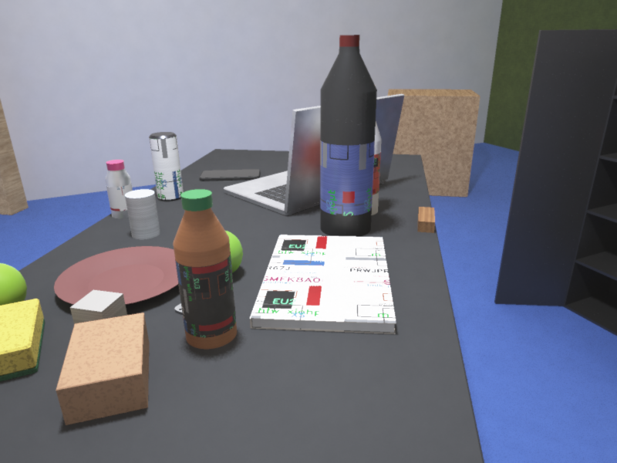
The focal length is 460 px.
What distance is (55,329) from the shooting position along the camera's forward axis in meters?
0.54

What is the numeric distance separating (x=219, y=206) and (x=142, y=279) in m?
0.31

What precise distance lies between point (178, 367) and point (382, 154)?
2.222 feet

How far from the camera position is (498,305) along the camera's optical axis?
1.79 m

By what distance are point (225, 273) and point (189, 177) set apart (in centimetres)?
69.6

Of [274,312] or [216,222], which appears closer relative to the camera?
[216,222]

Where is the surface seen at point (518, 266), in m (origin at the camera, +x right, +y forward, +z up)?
(0.784, 1.728, -0.131)

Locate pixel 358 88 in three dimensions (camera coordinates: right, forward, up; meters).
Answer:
(0.073, 0.683, 0.211)

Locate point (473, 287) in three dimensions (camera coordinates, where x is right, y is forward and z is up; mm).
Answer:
(682, 1920, -232)

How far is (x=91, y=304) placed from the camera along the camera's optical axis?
51.1 cm

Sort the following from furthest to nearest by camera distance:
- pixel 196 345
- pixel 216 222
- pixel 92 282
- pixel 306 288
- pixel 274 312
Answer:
pixel 92 282 > pixel 306 288 > pixel 274 312 > pixel 196 345 > pixel 216 222

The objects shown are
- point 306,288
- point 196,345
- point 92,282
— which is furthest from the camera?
point 92,282

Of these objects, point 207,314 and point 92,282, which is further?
point 92,282

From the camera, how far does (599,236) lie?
5.599 ft

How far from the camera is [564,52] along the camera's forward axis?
1.44m

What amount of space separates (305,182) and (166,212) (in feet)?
0.90

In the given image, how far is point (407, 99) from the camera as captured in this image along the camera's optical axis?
2826mm

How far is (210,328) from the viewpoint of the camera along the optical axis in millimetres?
490

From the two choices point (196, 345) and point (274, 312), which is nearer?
point (196, 345)

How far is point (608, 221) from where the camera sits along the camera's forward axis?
169.7 centimetres

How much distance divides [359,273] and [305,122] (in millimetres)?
307

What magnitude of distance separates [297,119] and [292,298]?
1.127 ft

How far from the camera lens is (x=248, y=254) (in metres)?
0.72
